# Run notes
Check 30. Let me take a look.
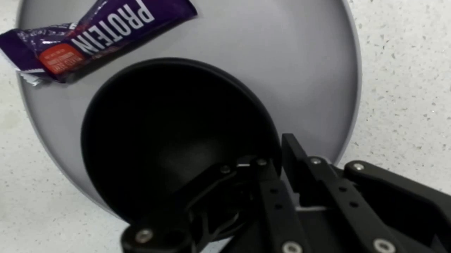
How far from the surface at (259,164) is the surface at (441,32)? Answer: 15.4 cm
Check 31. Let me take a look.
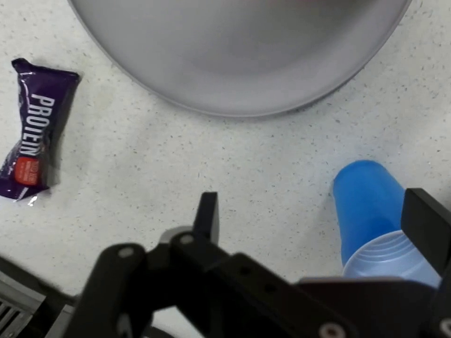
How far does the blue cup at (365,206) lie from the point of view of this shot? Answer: 27.3 cm
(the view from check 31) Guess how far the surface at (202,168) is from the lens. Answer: 35.1 cm
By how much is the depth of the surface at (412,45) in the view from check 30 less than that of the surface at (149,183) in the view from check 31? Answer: 19.1 cm
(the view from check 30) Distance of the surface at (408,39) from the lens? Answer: 17.3 cm
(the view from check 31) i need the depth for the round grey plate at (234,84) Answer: 29.7 cm
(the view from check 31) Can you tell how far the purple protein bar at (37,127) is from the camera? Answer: 30.4 cm
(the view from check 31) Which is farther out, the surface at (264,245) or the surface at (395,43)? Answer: the surface at (264,245)
